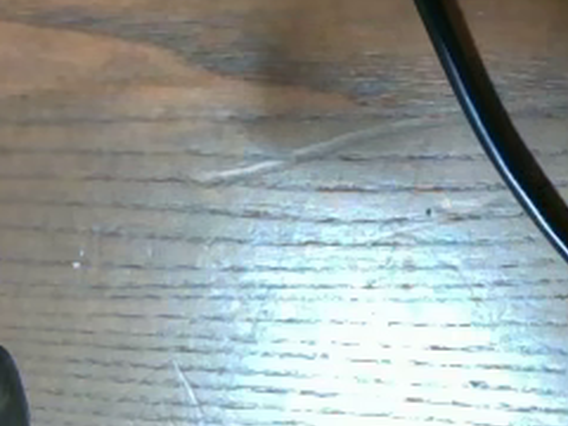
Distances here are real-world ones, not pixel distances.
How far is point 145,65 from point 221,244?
0.037 meters

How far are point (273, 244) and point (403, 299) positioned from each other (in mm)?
27

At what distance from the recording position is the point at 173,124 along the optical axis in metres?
0.148

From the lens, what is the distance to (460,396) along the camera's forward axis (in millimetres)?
148

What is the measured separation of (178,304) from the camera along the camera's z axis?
0.160m

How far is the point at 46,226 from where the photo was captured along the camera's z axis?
164 mm

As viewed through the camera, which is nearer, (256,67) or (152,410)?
(256,67)

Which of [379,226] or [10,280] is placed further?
[10,280]

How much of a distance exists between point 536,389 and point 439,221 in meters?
0.037

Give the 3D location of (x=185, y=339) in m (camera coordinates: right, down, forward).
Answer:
(-0.019, 0.025, 0.162)

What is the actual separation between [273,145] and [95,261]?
4.6cm

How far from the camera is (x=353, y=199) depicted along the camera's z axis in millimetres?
142

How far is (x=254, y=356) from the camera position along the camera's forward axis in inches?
6.25

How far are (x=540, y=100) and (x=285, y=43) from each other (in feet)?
0.151

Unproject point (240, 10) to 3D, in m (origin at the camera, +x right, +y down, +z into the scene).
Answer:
(-0.007, -0.036, 0.136)

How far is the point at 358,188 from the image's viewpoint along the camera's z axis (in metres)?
0.141

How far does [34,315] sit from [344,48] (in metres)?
0.089

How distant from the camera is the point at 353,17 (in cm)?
13.1

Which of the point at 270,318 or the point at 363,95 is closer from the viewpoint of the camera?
the point at 363,95

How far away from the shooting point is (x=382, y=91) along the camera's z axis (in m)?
0.133

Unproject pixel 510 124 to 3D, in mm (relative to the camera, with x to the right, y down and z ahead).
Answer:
(39, -15, 129)
